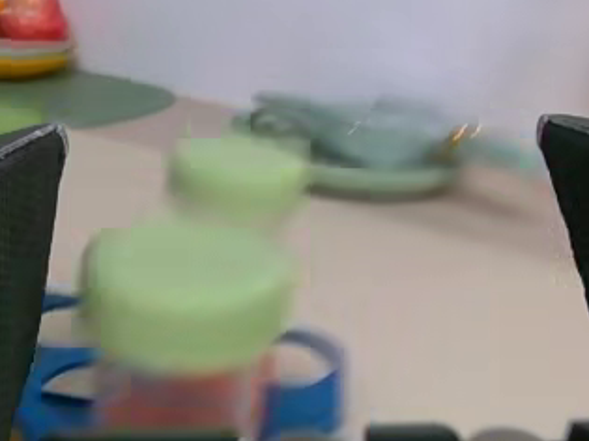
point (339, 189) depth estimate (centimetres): 53
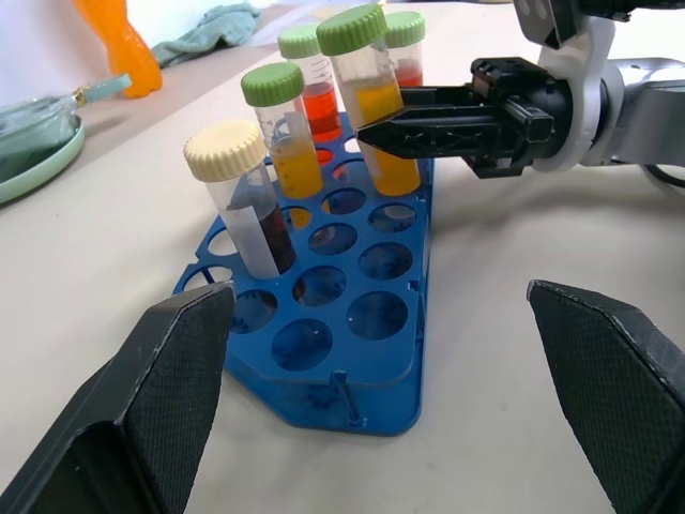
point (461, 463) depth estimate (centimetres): 18
